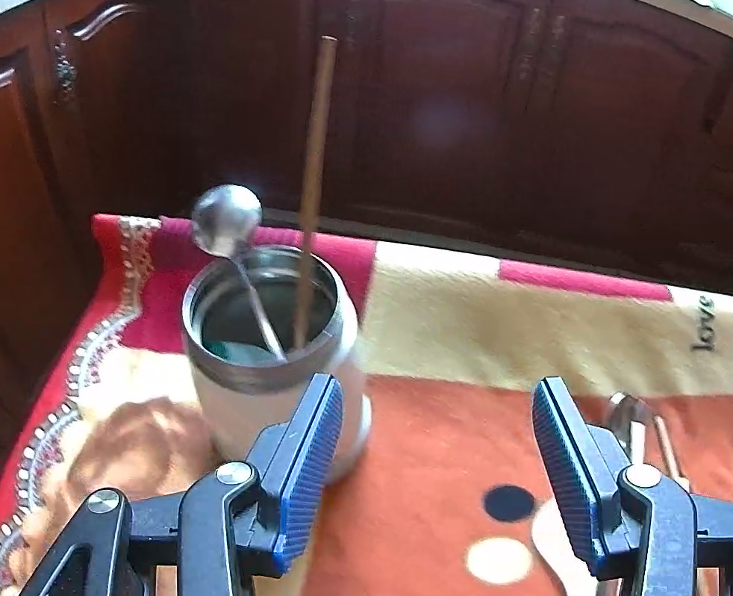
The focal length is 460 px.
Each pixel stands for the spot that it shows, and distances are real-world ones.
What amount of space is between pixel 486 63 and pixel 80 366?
85.2 centimetres

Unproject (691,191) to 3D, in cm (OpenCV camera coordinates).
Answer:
(74.3, -24.5, 84.9)

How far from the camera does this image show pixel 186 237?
0.37 metres

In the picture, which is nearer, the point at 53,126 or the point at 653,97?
the point at 53,126

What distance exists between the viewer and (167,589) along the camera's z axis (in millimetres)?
221

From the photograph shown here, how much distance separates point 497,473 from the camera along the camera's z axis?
286 mm

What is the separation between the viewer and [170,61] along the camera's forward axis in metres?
0.92

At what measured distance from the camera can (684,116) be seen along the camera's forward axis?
0.74 meters

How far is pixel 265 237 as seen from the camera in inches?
14.31

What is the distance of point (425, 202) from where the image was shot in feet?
3.56

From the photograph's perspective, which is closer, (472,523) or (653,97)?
(472,523)

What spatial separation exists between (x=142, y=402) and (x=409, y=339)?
21.0cm

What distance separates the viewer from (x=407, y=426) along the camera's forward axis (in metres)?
0.31

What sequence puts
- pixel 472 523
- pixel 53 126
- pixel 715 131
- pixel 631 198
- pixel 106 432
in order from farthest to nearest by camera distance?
1. pixel 631 198
2. pixel 715 131
3. pixel 53 126
4. pixel 106 432
5. pixel 472 523

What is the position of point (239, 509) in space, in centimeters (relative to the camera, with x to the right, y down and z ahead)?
(-2.5, 3.9, 7.7)

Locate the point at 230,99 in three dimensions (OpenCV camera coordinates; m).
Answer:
(-0.333, -0.457, 0.981)

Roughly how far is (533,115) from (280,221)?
70.7 cm

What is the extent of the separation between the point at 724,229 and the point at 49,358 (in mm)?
1534

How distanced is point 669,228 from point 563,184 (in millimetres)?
305

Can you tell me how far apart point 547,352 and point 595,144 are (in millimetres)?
737

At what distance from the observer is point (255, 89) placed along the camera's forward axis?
95.5 cm

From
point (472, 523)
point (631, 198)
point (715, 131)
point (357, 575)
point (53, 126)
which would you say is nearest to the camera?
point (357, 575)

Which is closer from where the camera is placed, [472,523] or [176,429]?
[472,523]
